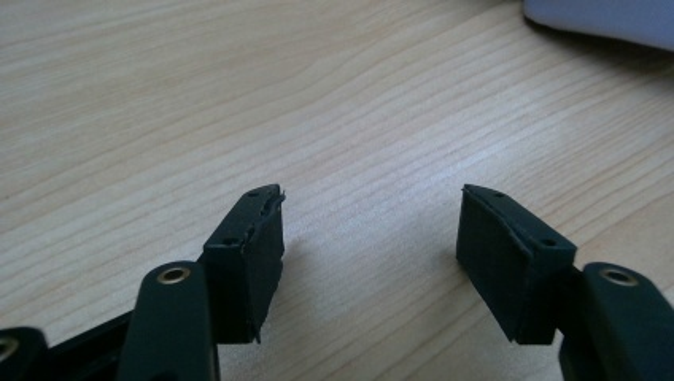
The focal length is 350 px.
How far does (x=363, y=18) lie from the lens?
170mm

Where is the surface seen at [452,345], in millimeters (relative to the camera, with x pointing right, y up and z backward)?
(32, -43, -96)

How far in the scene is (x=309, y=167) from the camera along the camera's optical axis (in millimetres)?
127

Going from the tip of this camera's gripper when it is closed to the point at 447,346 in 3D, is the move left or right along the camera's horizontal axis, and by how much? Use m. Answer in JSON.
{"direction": "right", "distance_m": 0.021}

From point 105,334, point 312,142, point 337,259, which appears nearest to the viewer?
point 105,334

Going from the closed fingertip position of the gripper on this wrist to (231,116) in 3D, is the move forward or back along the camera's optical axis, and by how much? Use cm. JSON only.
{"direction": "forward", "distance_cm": 2.7}

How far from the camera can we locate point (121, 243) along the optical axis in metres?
0.114

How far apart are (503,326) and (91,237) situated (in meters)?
0.127

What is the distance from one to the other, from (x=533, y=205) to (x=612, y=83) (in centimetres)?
7.4

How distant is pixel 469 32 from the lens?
162 millimetres

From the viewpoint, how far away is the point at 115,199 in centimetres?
12.3

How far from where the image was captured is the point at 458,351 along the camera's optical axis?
0.311 feet

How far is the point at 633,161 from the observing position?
4.86 inches

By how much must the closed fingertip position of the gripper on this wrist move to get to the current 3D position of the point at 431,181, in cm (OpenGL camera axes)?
(2.4, 1.1, -0.9)

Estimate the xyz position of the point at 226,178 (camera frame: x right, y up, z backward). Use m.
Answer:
(-0.040, 0.004, -0.126)

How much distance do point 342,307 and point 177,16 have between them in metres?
0.168

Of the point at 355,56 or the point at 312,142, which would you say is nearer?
the point at 312,142

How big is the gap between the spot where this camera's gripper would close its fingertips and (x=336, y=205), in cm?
1.1

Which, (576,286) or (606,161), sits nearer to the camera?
(576,286)

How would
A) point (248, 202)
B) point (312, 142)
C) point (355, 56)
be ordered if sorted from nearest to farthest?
point (248, 202)
point (312, 142)
point (355, 56)

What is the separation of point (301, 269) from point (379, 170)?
0.147ft

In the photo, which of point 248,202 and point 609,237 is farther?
point 609,237

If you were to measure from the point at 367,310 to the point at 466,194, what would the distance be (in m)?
0.044

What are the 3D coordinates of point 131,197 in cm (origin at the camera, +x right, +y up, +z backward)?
(-7.4, -0.2, -12.3)

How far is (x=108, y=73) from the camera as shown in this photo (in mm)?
156

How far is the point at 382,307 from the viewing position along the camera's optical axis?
0.101 metres
